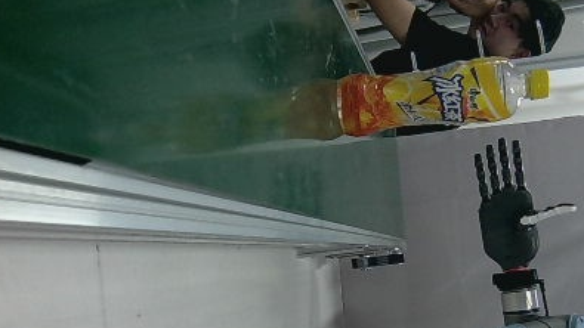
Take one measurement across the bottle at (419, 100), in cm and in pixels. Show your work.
Actual span ≈ 5.6 cm
Edges: (416, 73), (422, 125)
Span in pixels = √((422 - 416)² + (125 - 73)²) = 52 px
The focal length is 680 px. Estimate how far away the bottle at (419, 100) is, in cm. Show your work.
Distance from the camera = focal length · actual span / span in pixels = 680 · 5.6 / 52 = 73.2 cm
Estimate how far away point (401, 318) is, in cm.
172.5
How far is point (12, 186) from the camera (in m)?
0.177
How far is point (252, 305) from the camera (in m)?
1.013
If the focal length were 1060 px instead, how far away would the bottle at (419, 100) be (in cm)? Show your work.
Distance from the camera = focal length · actual span / span in pixels = 1060 · 5.6 / 52 = 114.2 cm
